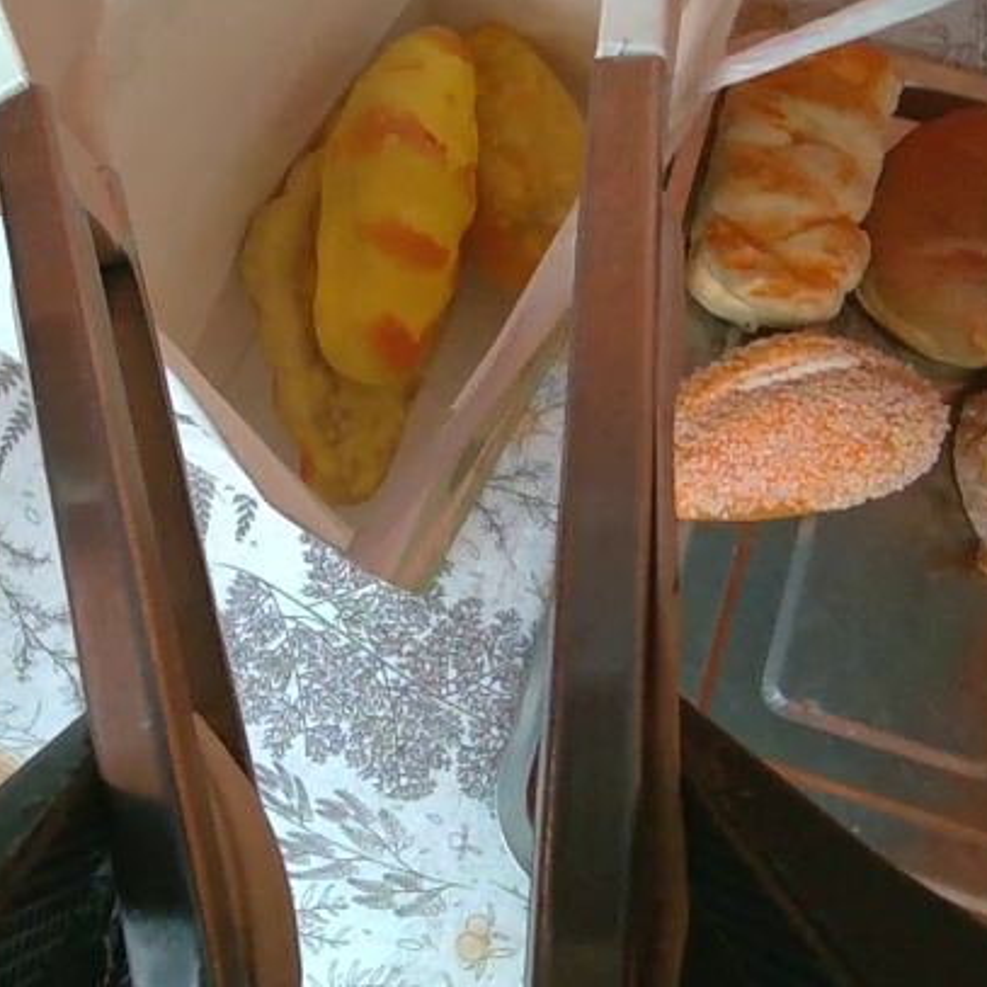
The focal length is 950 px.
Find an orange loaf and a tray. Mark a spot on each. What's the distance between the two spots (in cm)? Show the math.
Orange loaf: at (806, 423), depth: about 31.4 cm
Tray: at (930, 697), depth: about 34.4 cm
Offset across the image: about 11.8 cm
Depth offset = 34.4 - 31.4 = 3.0 cm
Straight-line distance = sqrt(offset across the image^2 + depth offset^2) = sqrt(11.8^2 + 3.0^2) = 12.2 cm
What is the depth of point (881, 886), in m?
0.060
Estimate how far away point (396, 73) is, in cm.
30.4
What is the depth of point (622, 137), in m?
0.090
